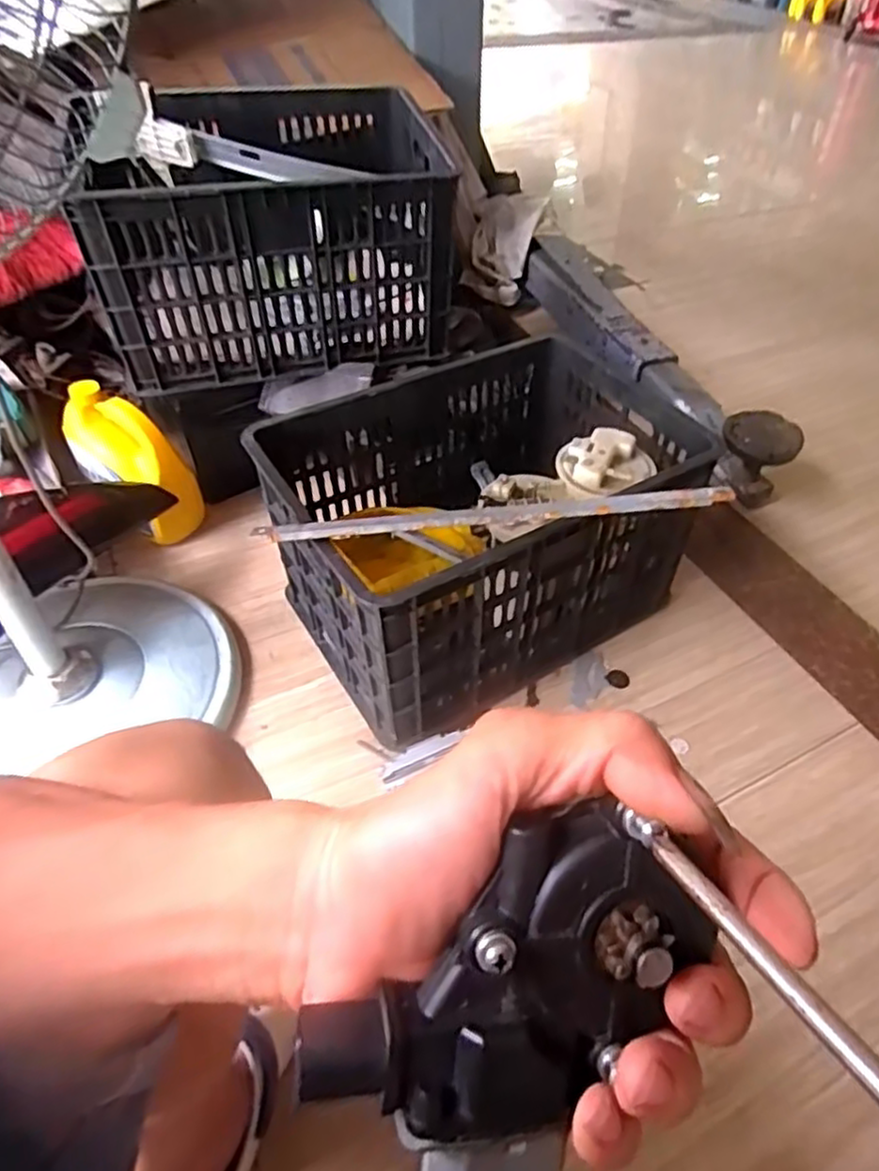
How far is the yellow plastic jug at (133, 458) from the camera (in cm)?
101.3
